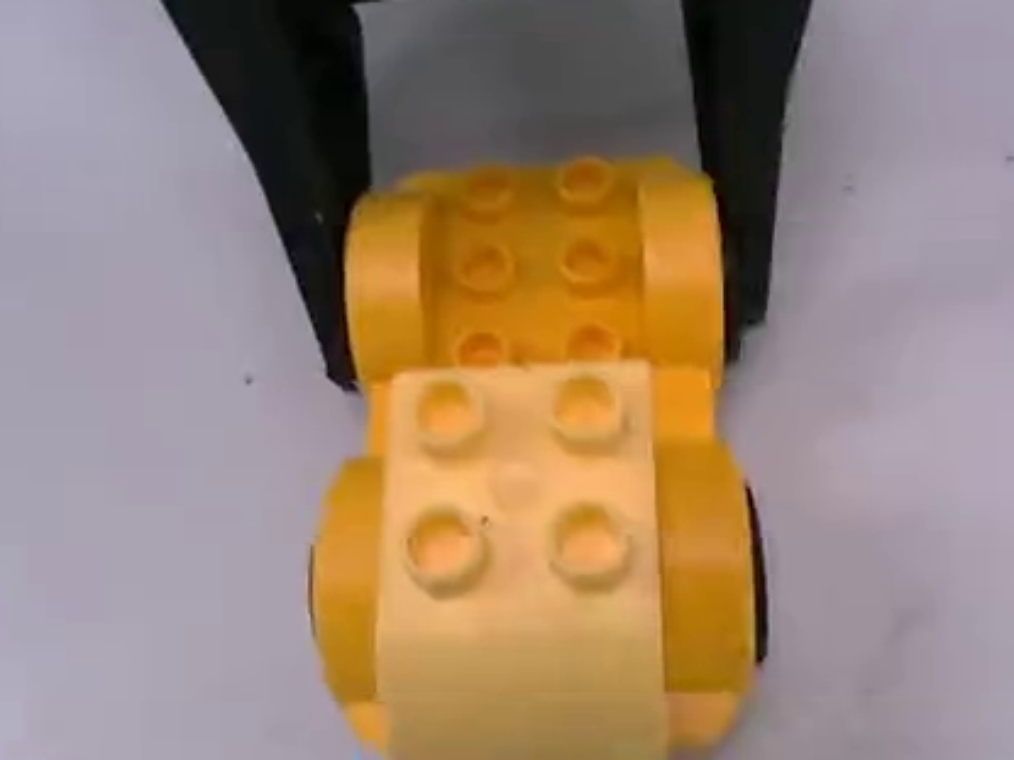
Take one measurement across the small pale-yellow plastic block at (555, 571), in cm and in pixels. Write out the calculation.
Real span ≈ 3.3 cm
Edges: (378, 580), (661, 567)
Apparent span = √((661 - 378)² + (580 - 567)²) = 283 px
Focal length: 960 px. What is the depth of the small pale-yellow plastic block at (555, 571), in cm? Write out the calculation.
Depth = focal length × real span / apparent span = 960 × 3.3 / 283 = 11.2 cm
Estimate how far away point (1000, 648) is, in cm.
14.2
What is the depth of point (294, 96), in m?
0.132
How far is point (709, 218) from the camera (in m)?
0.137
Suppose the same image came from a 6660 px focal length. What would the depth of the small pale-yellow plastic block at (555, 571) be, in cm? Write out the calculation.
Depth = focal length × real span / apparent span = 6660 × 3.3 / 283 = 77.7 cm
